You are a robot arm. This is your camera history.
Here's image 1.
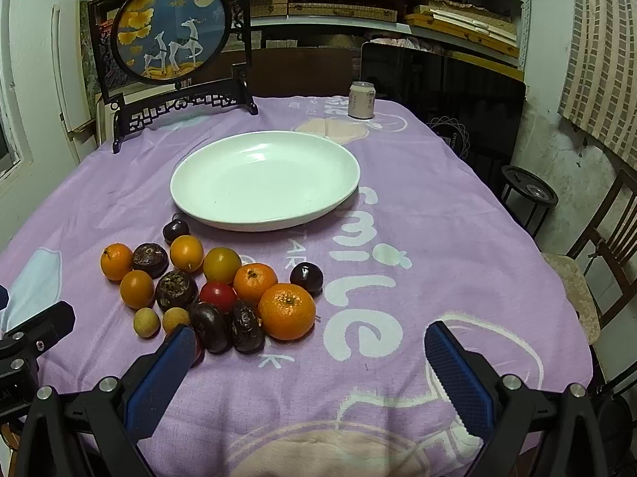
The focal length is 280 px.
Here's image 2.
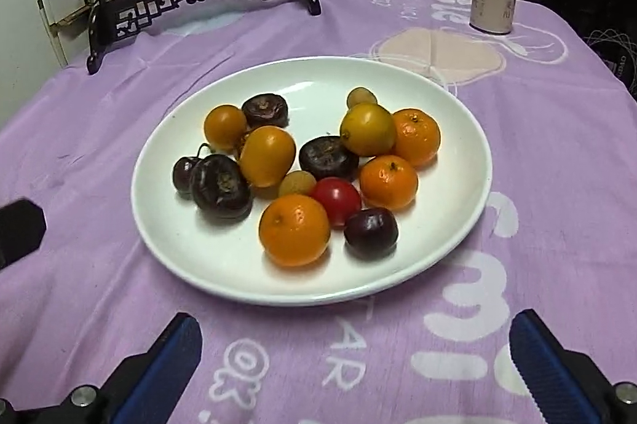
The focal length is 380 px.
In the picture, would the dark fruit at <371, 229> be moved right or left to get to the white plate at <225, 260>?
Left
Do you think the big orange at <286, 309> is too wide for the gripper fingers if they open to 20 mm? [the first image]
Yes
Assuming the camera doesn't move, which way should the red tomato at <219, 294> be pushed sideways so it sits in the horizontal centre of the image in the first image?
Right
